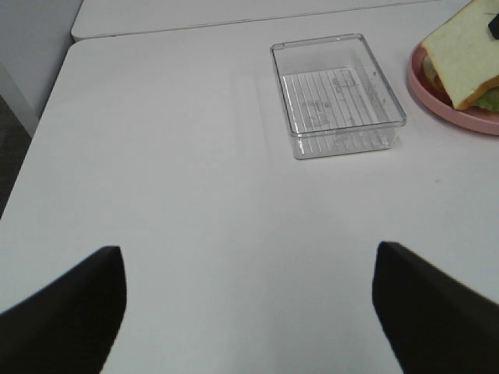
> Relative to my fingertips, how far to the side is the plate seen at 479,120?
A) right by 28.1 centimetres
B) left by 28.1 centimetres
A
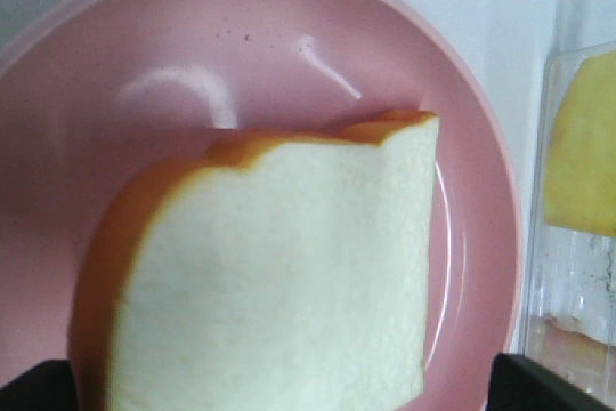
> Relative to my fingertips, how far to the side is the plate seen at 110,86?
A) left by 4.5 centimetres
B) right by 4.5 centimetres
A
